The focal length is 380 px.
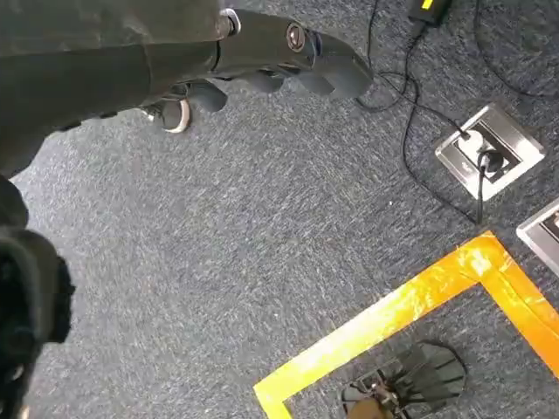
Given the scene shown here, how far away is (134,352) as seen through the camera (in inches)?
44.71

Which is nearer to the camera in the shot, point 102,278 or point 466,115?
point 466,115

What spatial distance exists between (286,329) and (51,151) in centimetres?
125.8

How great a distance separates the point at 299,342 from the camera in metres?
0.801

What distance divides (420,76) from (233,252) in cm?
56.2

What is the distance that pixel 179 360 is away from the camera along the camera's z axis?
3.338 feet

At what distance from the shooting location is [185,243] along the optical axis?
40.28 inches

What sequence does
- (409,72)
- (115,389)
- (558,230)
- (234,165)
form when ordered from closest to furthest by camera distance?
(558,230)
(409,72)
(234,165)
(115,389)

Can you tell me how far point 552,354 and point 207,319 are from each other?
726mm

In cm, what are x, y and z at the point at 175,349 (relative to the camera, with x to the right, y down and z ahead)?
(-29.0, 38.9, 103.2)

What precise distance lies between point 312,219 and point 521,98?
16.74 inches

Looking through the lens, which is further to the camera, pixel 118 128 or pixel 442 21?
pixel 118 128

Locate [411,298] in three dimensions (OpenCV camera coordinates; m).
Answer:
(0.236, 0.160, 0.665)

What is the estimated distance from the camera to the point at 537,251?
1.838 ft

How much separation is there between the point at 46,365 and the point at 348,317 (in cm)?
133.1

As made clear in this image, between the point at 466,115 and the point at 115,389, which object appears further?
the point at 115,389

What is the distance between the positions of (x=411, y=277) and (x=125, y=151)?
3.149ft

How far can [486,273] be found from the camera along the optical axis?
59.9 centimetres

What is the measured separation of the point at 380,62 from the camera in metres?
0.726

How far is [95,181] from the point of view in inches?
51.14

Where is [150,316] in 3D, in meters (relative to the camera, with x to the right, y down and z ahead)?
(-0.380, 0.315, 1.098)

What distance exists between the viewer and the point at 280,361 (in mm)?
828

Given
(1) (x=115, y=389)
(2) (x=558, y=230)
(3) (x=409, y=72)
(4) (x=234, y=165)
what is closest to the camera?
(2) (x=558, y=230)
